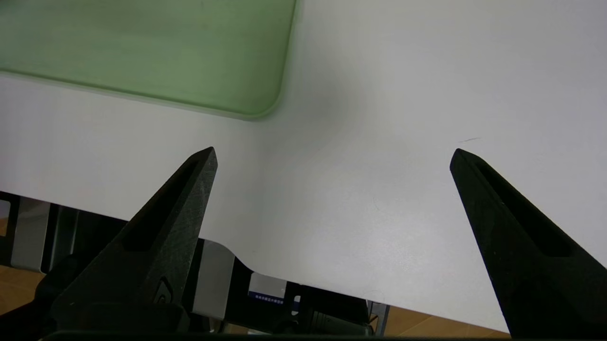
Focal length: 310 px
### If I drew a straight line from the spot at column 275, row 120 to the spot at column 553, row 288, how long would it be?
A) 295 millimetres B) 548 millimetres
A

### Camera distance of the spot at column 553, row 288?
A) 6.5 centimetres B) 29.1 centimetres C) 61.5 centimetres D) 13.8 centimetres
A

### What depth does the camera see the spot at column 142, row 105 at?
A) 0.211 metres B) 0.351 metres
B

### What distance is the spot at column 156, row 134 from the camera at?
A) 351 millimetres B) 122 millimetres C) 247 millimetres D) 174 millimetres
A

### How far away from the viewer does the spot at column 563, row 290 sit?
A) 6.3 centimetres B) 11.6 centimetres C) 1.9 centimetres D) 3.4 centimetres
A

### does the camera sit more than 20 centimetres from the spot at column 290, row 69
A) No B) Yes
B

